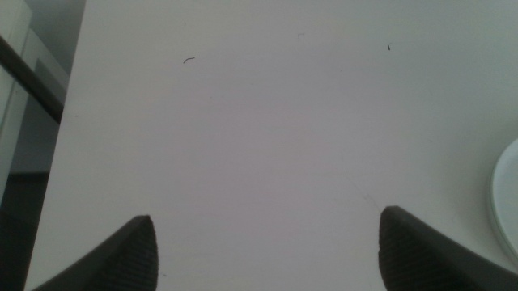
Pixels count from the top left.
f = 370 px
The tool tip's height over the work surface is 0.253m.
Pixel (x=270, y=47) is 0.000m above the work surface.
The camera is 0.374m above the work surface.
